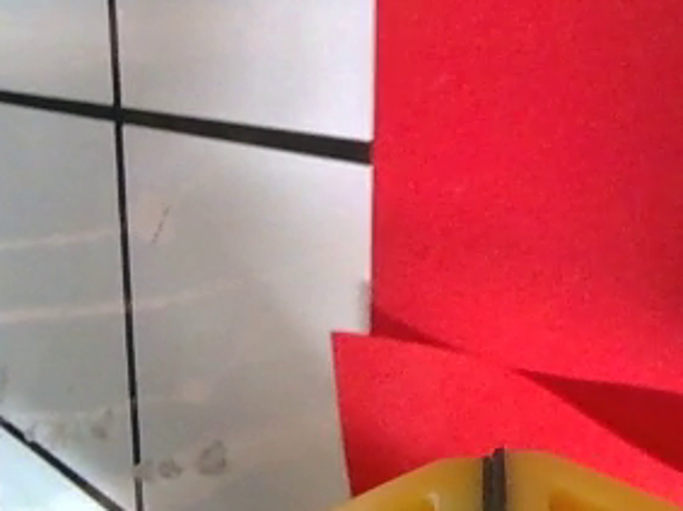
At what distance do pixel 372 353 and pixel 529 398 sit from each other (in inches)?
1.33

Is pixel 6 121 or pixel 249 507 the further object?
pixel 6 121

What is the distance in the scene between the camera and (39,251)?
268mm

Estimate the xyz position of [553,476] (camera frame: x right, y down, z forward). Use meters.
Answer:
(0.019, 0.019, 0.084)

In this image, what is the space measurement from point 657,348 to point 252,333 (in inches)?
3.65

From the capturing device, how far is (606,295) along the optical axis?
0.120 m

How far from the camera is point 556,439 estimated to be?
0.132 m

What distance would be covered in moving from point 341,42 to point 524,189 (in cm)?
4.4

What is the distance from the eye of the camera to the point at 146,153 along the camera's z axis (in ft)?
0.697

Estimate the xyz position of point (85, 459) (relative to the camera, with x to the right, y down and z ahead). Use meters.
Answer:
(-0.065, 0.052, 0.265)

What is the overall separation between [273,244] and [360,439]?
3.9cm

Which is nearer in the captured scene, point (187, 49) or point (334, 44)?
point (334, 44)

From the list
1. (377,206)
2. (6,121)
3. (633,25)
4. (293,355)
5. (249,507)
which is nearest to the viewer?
(633,25)

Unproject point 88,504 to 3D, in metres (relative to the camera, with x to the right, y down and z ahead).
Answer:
(-0.065, 0.065, 0.268)

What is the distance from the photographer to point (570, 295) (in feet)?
0.410

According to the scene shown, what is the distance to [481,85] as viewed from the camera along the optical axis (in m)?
0.131

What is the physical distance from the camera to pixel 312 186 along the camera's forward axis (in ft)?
0.547

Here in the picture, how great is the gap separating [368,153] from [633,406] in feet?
0.193

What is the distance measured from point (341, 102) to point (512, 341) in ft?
0.161

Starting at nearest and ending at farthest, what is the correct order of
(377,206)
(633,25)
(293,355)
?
(633,25) < (377,206) < (293,355)

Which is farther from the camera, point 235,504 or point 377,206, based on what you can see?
point 235,504

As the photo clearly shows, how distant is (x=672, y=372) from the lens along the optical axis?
115 millimetres

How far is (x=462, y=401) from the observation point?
14.6 centimetres
